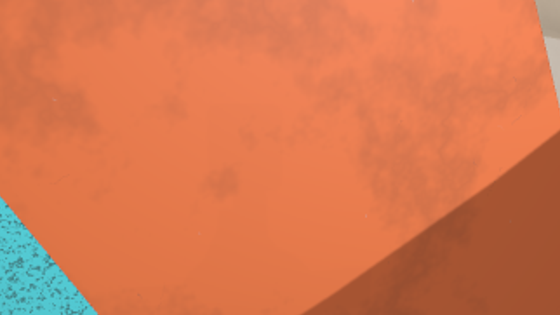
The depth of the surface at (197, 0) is 253 mm.
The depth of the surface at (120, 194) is 267 mm.
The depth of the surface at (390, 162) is 315 mm.
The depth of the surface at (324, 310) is 329 mm.
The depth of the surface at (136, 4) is 245 mm.
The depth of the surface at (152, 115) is 262 mm.
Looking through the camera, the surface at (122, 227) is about 273 mm away.
